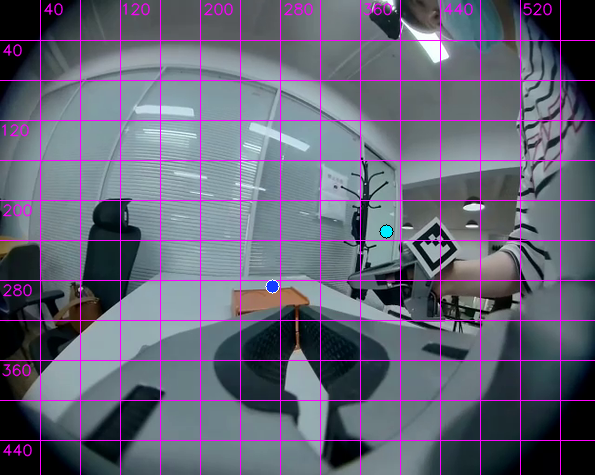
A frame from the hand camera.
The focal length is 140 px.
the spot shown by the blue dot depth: 80 cm
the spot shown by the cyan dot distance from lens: 182 cm
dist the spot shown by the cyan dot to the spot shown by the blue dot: 180 cm
